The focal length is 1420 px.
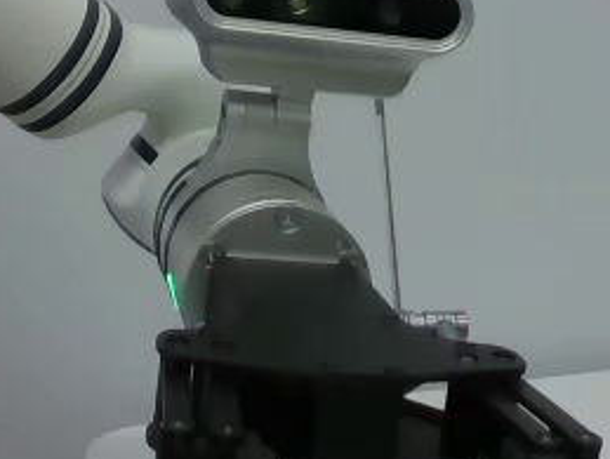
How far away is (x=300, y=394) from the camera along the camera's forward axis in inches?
15.50

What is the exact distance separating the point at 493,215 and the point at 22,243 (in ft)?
0.920

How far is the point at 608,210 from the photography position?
0.869 metres

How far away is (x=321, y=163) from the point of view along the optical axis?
849mm

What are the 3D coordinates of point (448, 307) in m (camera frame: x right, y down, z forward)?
(0.087, 0.047, 0.868)

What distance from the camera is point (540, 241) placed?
86.7 centimetres

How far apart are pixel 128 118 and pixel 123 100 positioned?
24.6 cm

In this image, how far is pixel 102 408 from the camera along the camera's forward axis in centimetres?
85.6

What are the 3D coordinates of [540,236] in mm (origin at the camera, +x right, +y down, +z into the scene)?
(144, 4, 867)

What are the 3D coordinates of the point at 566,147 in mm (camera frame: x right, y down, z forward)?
(159, -50, 862)

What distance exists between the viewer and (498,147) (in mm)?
858

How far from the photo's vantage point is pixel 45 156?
0.833 m

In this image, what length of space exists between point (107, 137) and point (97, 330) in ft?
0.376

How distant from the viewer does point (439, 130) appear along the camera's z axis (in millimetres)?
853

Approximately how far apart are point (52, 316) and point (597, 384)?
0.321 meters

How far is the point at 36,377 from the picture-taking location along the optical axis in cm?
85.1
